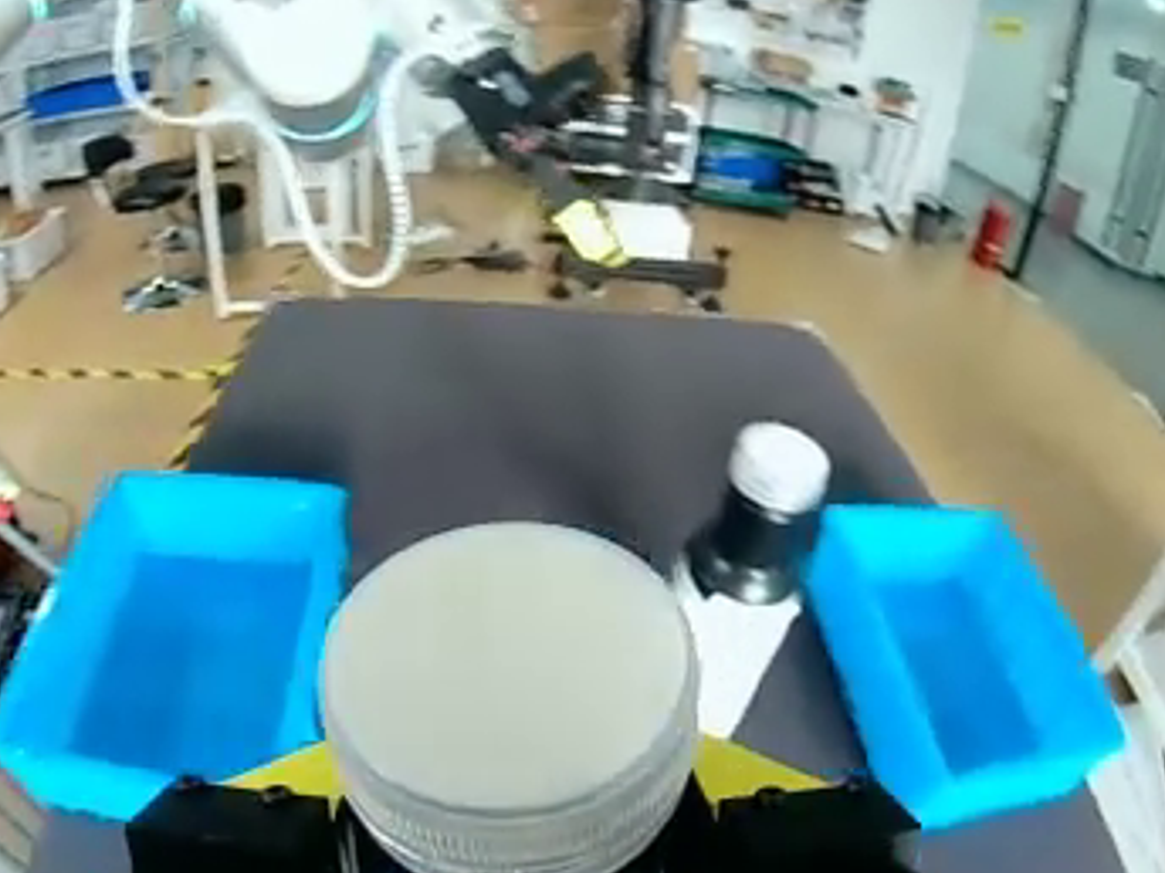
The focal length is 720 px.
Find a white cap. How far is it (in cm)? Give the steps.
Pixel: (780, 465)
Edges: (734, 444), (825, 490)
Size in the image = sqrt((825 - 734)^2 + (490 - 444)^2) = 102 px
True size: about 4.6 cm
Distance from the camera = focal length * true size / size in the image = 720 * 4.6 / 102 = 32.5 cm
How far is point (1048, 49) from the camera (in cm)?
315.8
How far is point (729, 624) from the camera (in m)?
0.34
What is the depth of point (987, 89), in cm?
380.5
